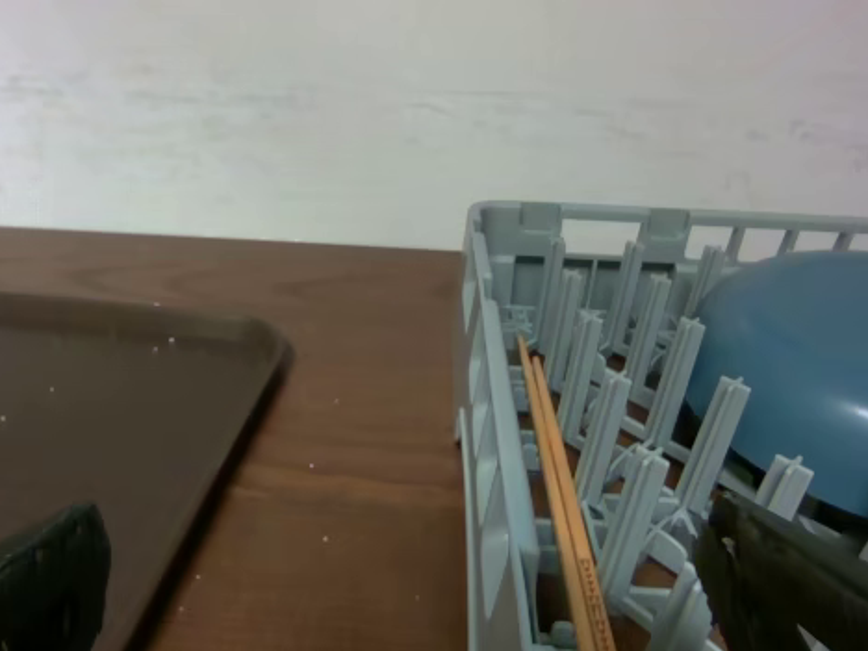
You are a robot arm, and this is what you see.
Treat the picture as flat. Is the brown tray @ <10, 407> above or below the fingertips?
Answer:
above
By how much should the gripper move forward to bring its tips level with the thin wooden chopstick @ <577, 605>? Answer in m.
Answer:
0.107
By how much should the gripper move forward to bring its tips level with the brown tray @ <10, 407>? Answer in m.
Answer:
0.252
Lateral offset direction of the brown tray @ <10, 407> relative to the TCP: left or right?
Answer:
left
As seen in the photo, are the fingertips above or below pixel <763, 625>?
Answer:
above
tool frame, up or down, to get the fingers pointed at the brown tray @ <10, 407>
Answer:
down
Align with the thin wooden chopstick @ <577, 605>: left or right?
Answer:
right
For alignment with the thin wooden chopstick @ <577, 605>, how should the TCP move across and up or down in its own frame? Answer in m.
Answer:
right by 0.076 / down by 0.136
